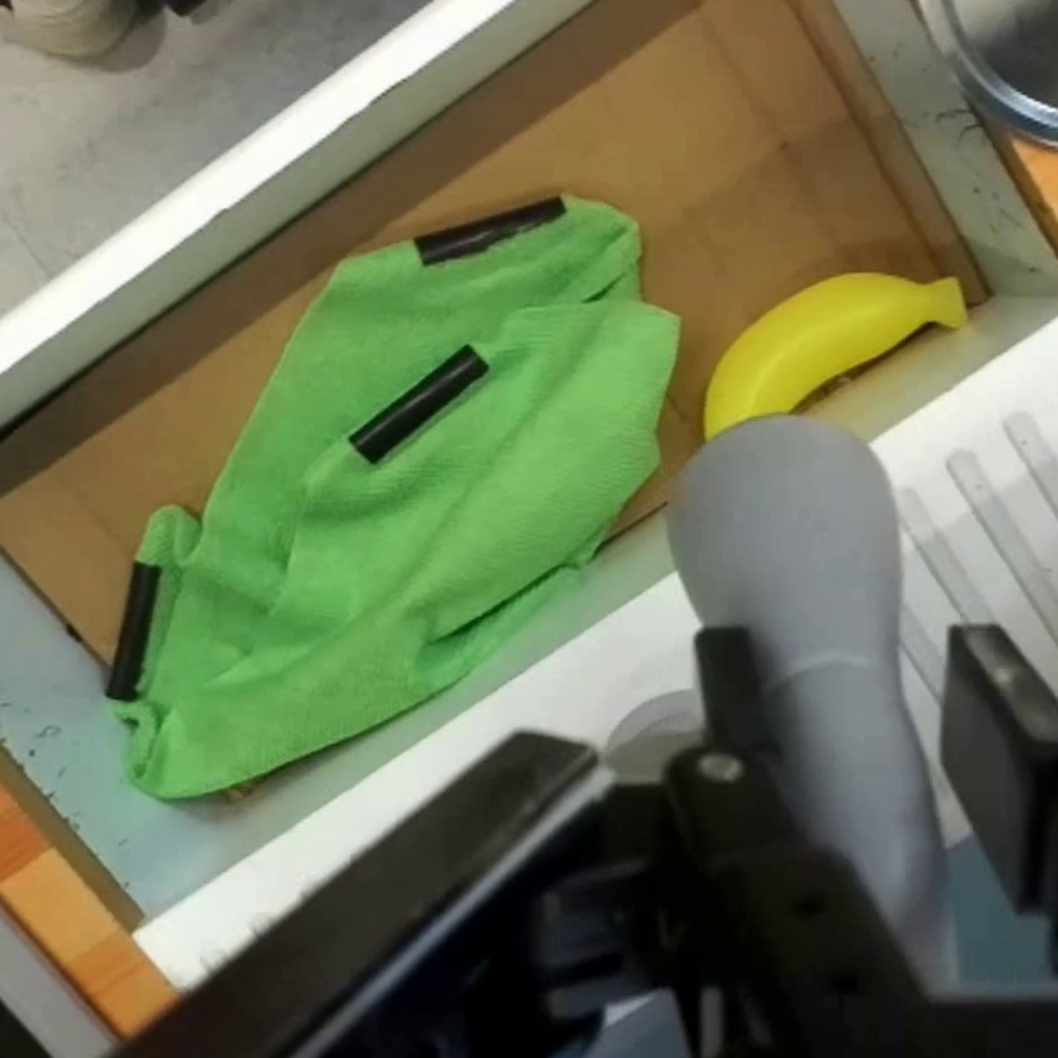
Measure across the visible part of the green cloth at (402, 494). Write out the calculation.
Actual size ~ 25.3 cm
Edge pixels: (173, 799), (616, 211)
Apparent size = sqrt((616 - 173)**2 + (799 - 211)**2) = 736 px
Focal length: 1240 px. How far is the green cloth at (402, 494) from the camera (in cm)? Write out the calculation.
Depth = focal length * actual size / apparent size = 1240 * 25.3 / 736 = 42.6 cm
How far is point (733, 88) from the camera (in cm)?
40.6
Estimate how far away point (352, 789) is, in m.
0.38
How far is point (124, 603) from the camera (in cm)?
43.7
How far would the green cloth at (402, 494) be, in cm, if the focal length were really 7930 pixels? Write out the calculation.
Depth = focal length * actual size / apparent size = 7930 * 25.3 / 736 = 272.6 cm
